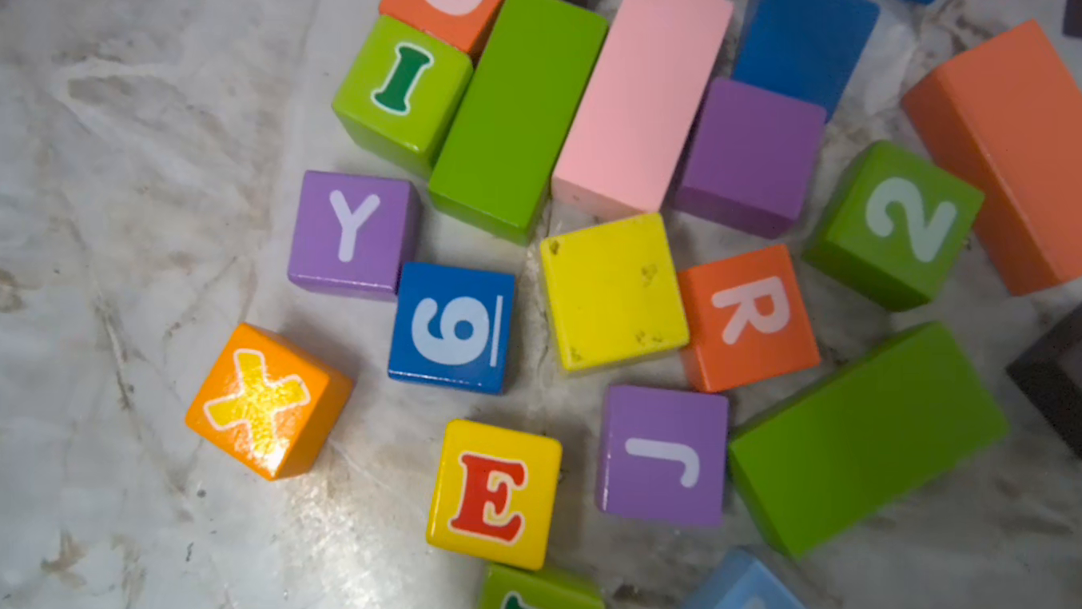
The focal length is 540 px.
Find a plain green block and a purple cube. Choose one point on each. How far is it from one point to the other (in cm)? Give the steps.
Plain green block: at (501, 153), depth ≈ 14.1 cm
Purple cube: at (357, 216), depth ≈ 14.2 cm
Difference in the image plane ≈ 4.1 cm
Depth difference = 14.2 - 14.1 = 0.1 cm
Straight-line distance = √(difference in the image plane² + depth difference²) = √(4.1² + 0.1²) = 4.1 cm
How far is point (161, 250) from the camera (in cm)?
16.0
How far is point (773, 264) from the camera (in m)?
0.134
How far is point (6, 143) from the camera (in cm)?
16.8
